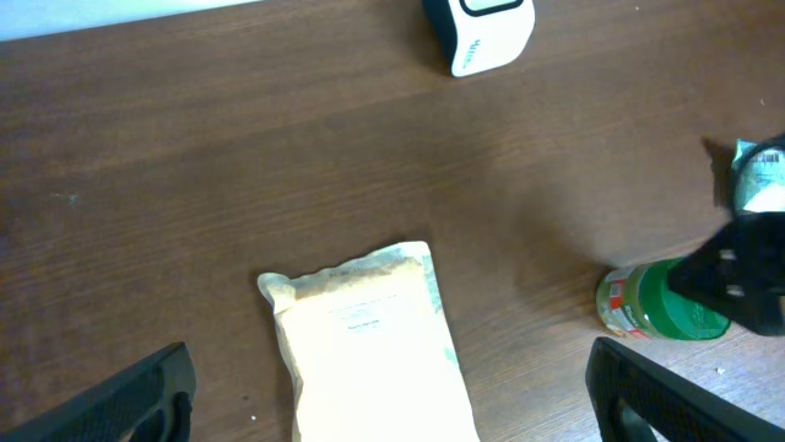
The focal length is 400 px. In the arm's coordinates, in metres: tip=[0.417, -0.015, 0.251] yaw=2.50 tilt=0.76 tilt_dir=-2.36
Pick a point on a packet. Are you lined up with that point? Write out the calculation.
Packet: at (361, 324)
Going straight down, the gripper lands at: (352, 348)
Error right in the picture ≈ 0.008 m
Error up in the picture ≈ 0.018 m
Picture right, in the arm's axes = (cos(yaw), sin(yaw)) = (cos(2.50), sin(2.50)) = (-0.801, 0.598)
Picture up, in the arm's axes = (-sin(yaw), cos(yaw)) = (-0.598, -0.801)
Move = error right · picture right + error up · picture up = 0.008 · (-0.801, 0.598) + 0.018 · (-0.598, -0.801) = (-0.017, -0.010) m
Goal = tip + move = (0.417, -0.015) + (-0.017, -0.010) = (0.400, -0.025) m
Distance to move = √((-0.017)² + (-0.010)²) = 0.01972 m
Lined up (within 0.02 m)? 0.01972 < 0.02, so yes
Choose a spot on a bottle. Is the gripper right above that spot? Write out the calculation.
Bottle: at (644, 311)
Going straight down, the gripper lands at: (352, 348)
Error right in the picture ≈ 0.234 m
Error up in the picture ≈ 0.029 m
Picture right, in the arm's axes = (cos(yaw), sin(yaw)) = (cos(2.50), sin(2.50)) = (-0.801, 0.598)
Picture up, in the arm's axes = (-sin(yaw), cos(yaw)) = (-0.598, -0.801)
Move = error right · picture right + error up · picture up = 0.234 · (-0.801, 0.598) + 0.029 · (-0.598, -0.801) = (-0.205, 0.117) m
Goal = tip + move = (0.417, -0.015) + (-0.205, 0.117) = (0.212, 0.102) m
Distance to move = √((-0.205)² + 0.117²) = 0.236 m
Lined up (within 0.02 m)? 0.236 ≥ 0.02, so no
